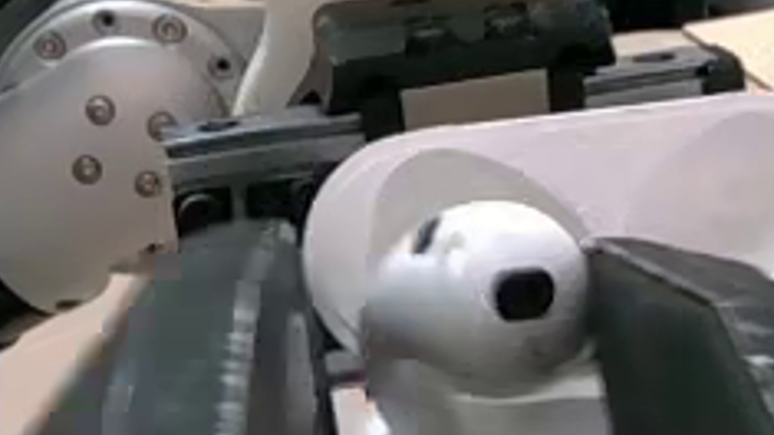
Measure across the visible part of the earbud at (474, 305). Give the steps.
Real size ≈ 1.5 cm
Edge pixels: (474, 202), (474, 390)
Size in pixels = 390 − 202 = 188 px
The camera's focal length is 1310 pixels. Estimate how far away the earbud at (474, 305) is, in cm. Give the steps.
Depth = focal length × real size / size in pixels = 1310 × 1.5 / 188 = 10.5 cm
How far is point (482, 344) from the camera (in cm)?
10.4
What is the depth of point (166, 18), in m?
0.239
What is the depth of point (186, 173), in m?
0.158
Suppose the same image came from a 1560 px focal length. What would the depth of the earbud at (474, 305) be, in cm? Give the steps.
Depth = focal length × real size / size in pixels = 1560 × 1.5 / 188 = 12.4 cm
